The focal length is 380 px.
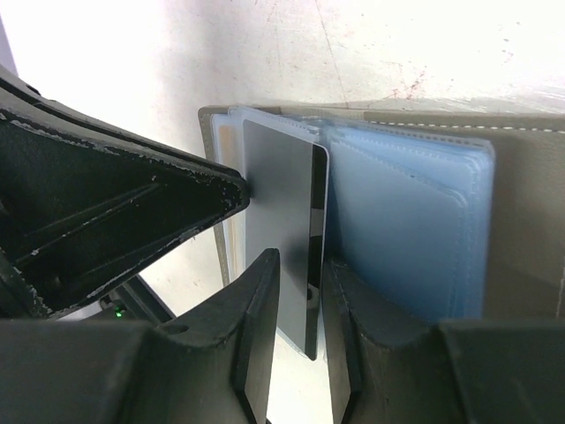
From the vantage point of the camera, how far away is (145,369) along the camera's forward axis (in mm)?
37

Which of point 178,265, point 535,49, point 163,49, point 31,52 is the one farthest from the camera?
point 31,52

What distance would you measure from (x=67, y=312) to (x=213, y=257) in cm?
10.8

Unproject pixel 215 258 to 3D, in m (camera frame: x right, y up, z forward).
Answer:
(-0.039, -0.028, 0.233)

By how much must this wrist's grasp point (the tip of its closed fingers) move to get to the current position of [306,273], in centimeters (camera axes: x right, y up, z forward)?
(0.2, -0.6, -0.2)

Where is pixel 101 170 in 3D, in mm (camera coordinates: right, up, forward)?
(-60, 14, 130)

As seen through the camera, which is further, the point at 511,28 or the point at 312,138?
the point at 312,138

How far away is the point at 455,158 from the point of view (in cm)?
8.9

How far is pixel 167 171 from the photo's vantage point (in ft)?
0.460

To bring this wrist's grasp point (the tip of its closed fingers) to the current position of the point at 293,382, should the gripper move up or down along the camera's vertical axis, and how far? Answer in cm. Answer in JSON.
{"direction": "down", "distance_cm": 7.8}

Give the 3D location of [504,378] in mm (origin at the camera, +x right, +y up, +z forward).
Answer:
(18, -13, 30)

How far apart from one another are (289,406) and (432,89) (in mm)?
200

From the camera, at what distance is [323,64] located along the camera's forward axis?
125 millimetres

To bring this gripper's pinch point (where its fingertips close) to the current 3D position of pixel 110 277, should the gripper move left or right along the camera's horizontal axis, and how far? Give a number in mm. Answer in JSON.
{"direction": "left", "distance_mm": 67}

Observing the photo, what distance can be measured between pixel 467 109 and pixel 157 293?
0.311 metres

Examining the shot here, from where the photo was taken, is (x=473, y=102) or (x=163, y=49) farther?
(x=163, y=49)

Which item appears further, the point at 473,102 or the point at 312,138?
the point at 312,138

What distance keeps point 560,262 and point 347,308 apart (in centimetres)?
5.4

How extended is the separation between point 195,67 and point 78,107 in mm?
201

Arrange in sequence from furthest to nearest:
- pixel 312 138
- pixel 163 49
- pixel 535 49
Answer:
pixel 163 49, pixel 312 138, pixel 535 49

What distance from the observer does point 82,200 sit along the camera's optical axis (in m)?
0.130

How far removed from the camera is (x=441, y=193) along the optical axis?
0.094 metres

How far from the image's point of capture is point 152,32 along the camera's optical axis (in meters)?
0.200

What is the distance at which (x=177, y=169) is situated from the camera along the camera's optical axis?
0.141 metres

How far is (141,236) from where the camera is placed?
0.144 meters

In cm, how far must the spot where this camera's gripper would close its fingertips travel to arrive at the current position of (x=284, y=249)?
0.9
